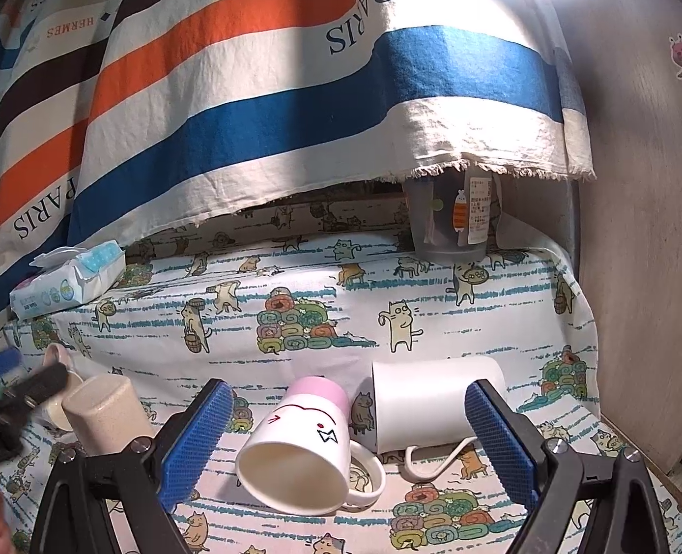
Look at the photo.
Q1. Estimate depth: the spot at pixel [180, 146]. A rough figure will do. Don't use digits.
A1. Twenty-seven centimetres.

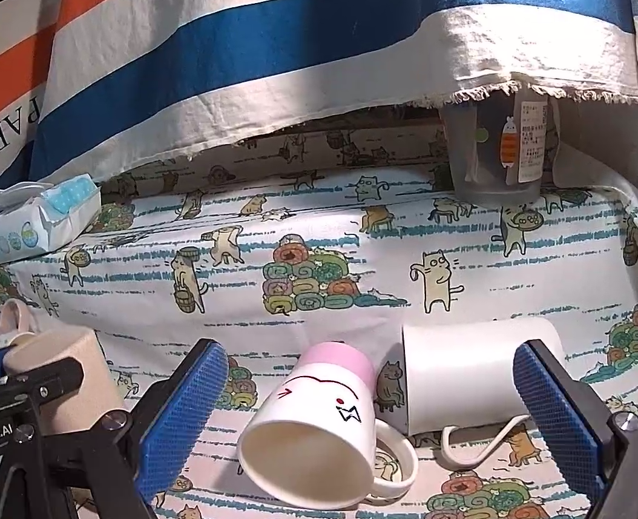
Q2. Estimate depth: the spot at pixel [405, 478]. A rough figure will do. Don't use digits.
A2. Twenty-one centimetres.

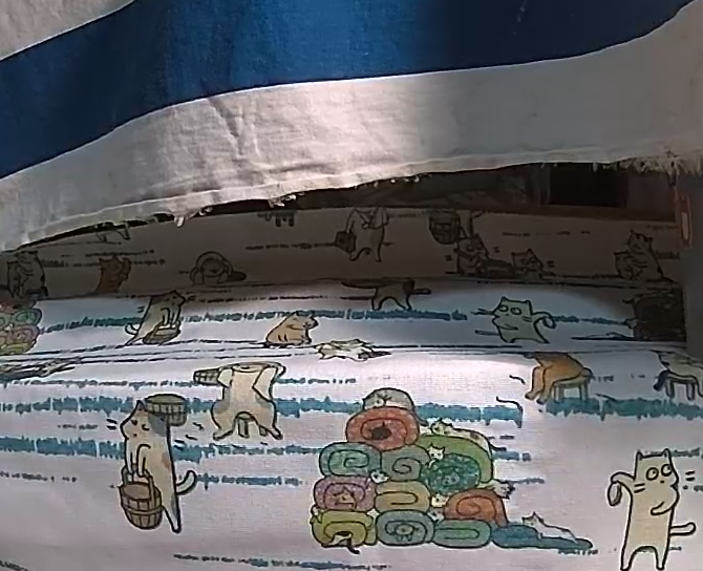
Q3. Estimate depth: the spot at pixel [326, 562]. A rough figure will do. Don't use digits.
A3. Twenty-three centimetres.

